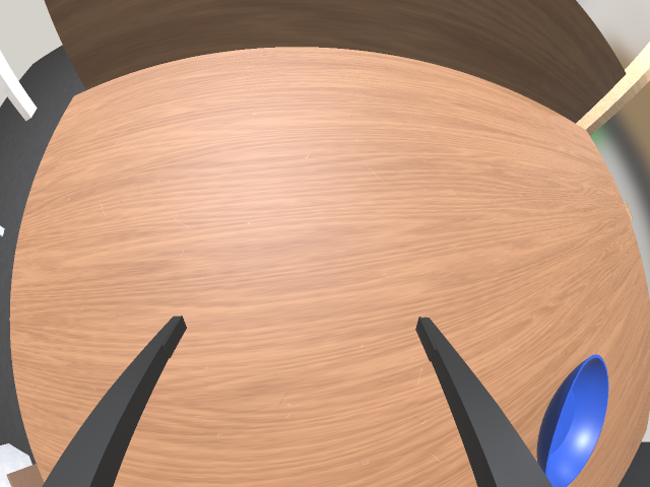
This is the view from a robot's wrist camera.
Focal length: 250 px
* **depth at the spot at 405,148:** 19.3 centimeters
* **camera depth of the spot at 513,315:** 15.8 centimeters
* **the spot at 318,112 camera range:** 19.2 centimeters
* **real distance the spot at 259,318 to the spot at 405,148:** 16.9 centimeters
